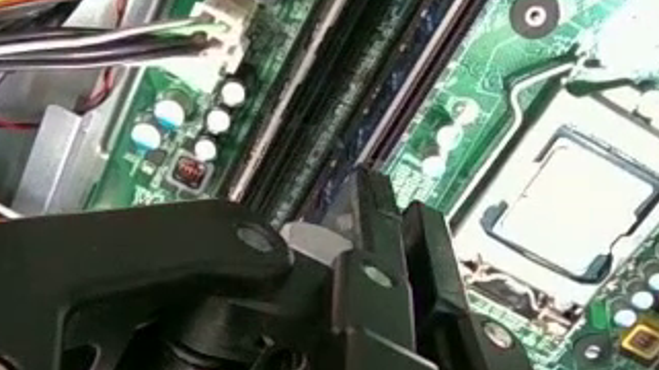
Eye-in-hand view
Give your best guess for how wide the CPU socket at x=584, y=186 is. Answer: 5.5 centimeters
